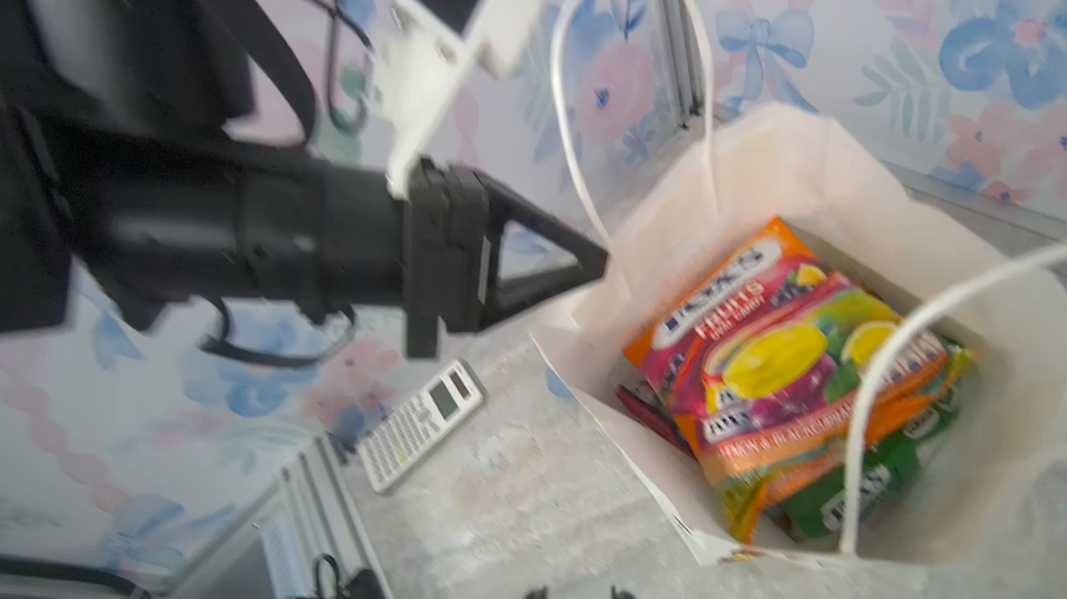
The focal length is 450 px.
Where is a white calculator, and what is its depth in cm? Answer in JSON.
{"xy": [418, 424], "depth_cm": 58.2}
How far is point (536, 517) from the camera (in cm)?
48.3
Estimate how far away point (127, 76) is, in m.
0.13
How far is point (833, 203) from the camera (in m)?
0.26
